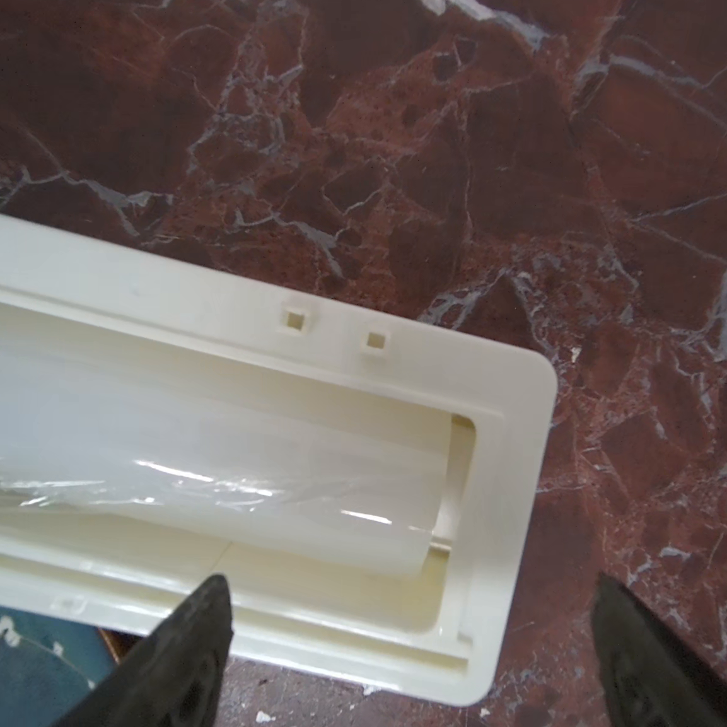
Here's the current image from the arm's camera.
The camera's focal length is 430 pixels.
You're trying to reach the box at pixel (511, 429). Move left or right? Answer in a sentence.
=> To grasp the box, the jaws have to slide right.
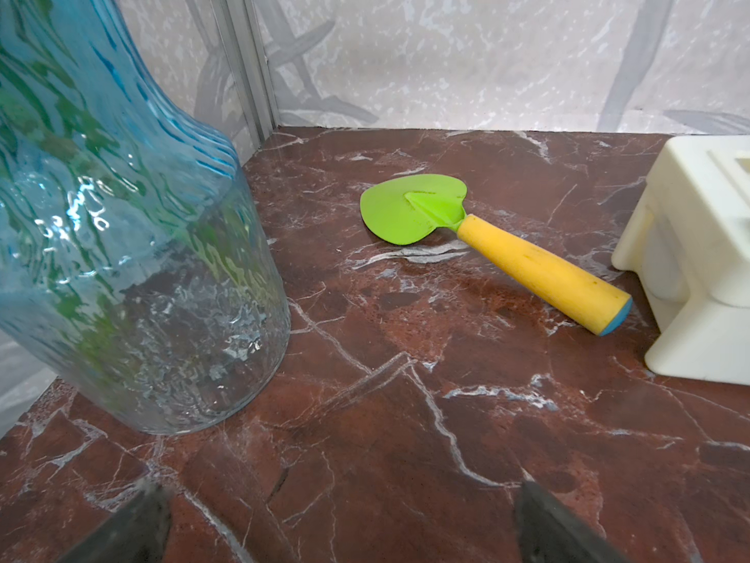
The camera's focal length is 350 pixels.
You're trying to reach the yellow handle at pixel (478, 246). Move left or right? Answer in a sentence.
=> To grasp the yellow handle at pixel (478, 246), the jaws have to slide right.
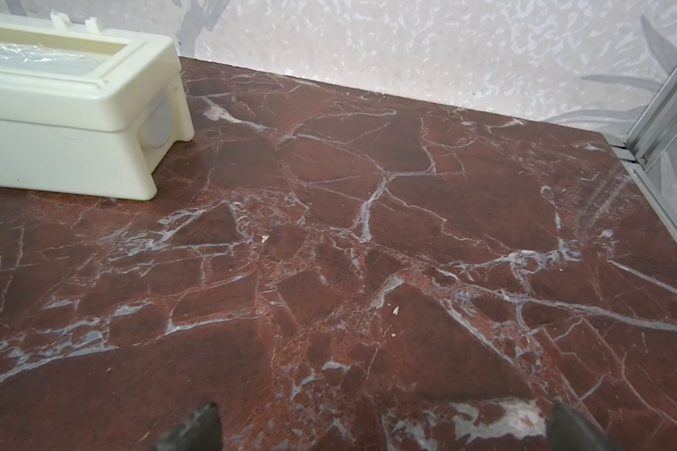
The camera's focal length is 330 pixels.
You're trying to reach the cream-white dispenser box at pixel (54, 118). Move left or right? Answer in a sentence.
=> To grasp the cream-white dispenser box, the jaws have to slide left.
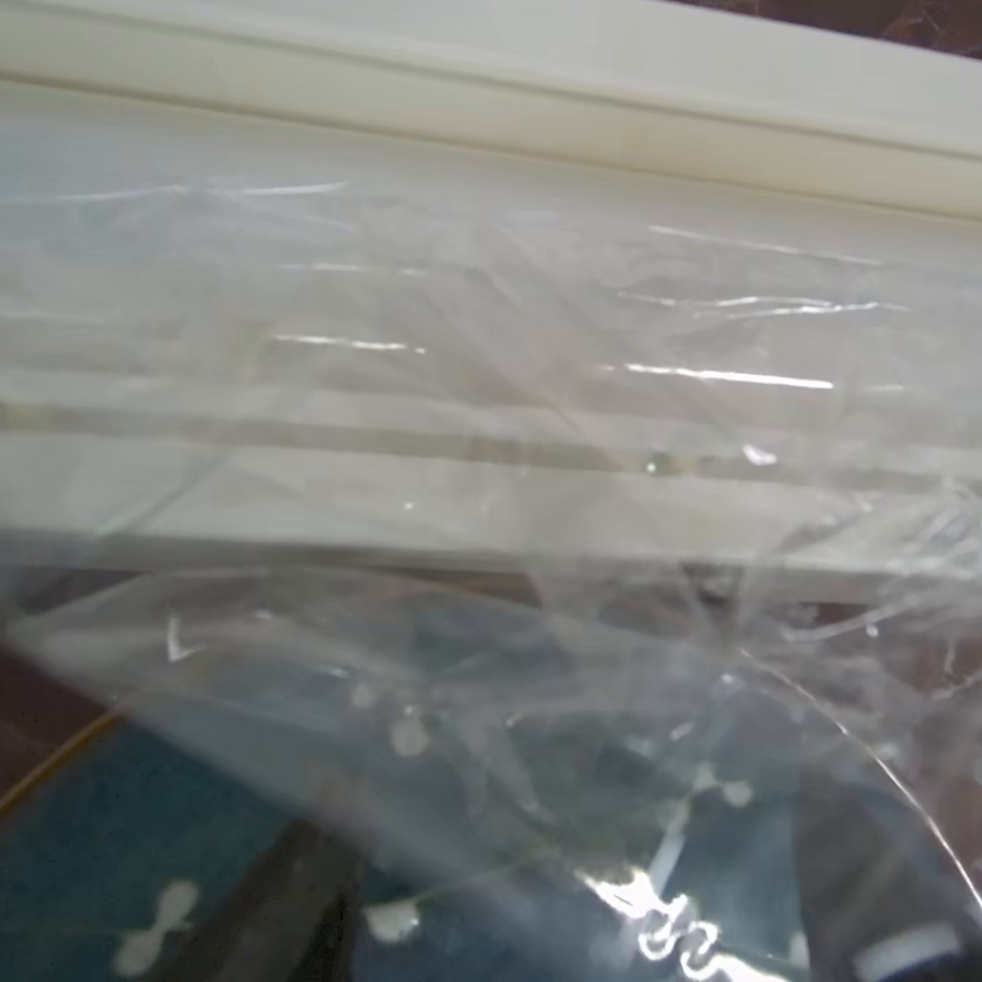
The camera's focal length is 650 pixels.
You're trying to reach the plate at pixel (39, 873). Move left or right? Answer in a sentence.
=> To grasp the plate at pixel (39, 873), the jaws have to slide left.
